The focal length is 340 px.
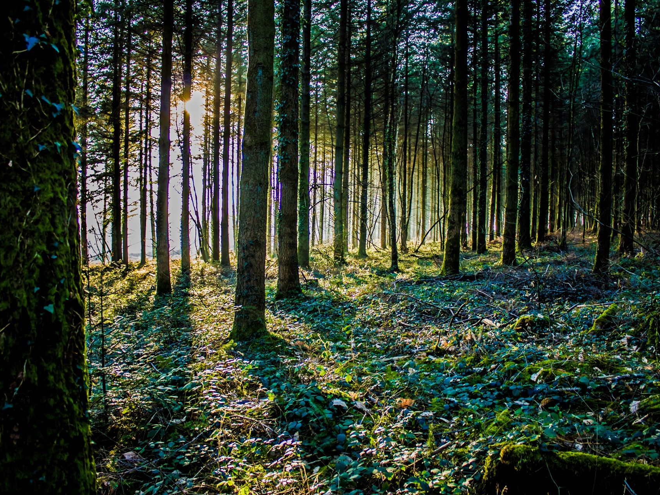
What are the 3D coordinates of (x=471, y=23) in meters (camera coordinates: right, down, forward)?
(6.76, -10.67, 16.11)

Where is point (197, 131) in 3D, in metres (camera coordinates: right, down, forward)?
(-9.33, -8.20, 23.94)

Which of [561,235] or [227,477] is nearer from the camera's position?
[227,477]

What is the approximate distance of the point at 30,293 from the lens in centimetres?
183

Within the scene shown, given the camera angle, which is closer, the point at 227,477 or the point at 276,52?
the point at 227,477

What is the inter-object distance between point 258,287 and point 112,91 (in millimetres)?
16553

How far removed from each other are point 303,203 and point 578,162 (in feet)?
61.2

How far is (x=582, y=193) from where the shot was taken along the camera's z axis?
75.0ft

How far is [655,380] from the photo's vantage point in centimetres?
332

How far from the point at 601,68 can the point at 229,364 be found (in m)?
7.52

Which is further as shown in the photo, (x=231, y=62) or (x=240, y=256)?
(x=231, y=62)

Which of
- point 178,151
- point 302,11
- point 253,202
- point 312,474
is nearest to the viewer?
point 312,474

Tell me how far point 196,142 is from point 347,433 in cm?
2377

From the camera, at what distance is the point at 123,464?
117 inches

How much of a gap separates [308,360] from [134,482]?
2569 mm

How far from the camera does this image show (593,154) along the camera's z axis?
2308 cm

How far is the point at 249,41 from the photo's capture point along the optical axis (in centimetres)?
603

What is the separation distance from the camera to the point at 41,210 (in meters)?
1.90

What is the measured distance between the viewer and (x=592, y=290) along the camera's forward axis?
6971 millimetres

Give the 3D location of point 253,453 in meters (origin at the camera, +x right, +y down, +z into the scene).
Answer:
(-0.70, 1.89, 3.11)

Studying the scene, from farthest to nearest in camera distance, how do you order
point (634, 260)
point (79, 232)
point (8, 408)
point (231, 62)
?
point (231, 62), point (634, 260), point (79, 232), point (8, 408)

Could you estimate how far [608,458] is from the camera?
2167 millimetres

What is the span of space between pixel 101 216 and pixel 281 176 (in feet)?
44.1
